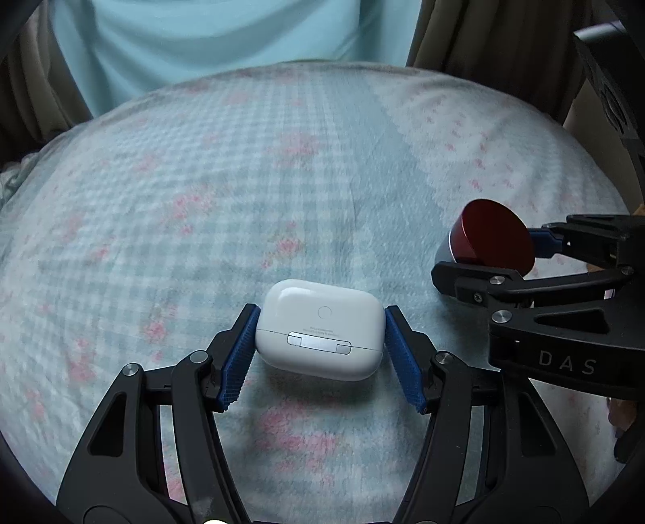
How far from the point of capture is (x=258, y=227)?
0.165 m

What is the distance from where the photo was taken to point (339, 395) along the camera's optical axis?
0.360 feet

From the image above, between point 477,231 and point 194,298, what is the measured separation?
16.3 cm

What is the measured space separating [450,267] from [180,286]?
0.157 meters

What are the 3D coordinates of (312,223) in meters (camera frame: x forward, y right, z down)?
(0.169, -0.007, -0.017)

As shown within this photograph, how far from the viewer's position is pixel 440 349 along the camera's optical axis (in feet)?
0.403

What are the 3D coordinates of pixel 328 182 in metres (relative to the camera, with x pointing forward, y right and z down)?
(0.191, 0.005, -0.051)

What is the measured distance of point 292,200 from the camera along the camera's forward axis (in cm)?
17.9

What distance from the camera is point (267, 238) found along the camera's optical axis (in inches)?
6.33

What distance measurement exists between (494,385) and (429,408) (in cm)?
2.6

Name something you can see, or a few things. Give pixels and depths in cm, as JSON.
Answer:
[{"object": "glossy white earbud case", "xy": [319, 329], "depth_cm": 10.2}, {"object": "pale blue checked blanket", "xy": [226, 194], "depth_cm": 18.3}]

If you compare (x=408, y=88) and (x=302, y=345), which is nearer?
(x=302, y=345)

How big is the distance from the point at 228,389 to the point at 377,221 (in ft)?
0.459

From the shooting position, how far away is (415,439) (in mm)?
94

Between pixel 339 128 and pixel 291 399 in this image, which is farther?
pixel 339 128

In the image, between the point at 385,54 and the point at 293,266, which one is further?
the point at 385,54

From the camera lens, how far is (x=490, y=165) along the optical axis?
0.217 metres

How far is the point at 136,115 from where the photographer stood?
296 mm
